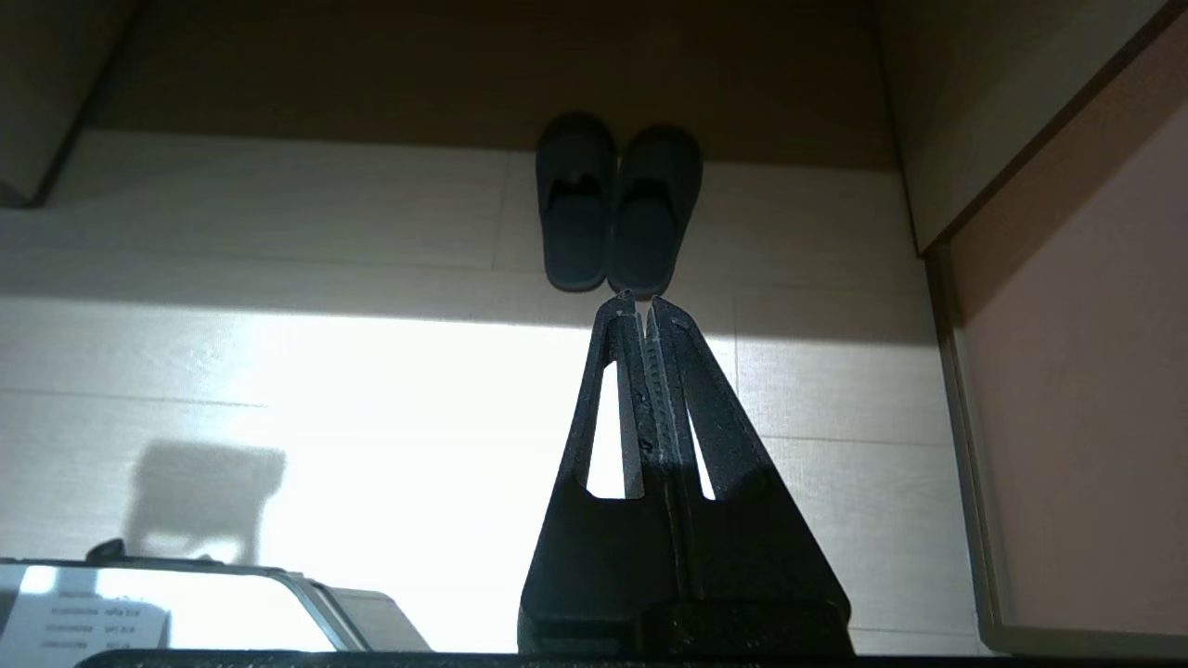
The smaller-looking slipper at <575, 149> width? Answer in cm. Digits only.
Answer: 9.1
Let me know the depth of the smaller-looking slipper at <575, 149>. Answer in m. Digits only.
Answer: 0.771
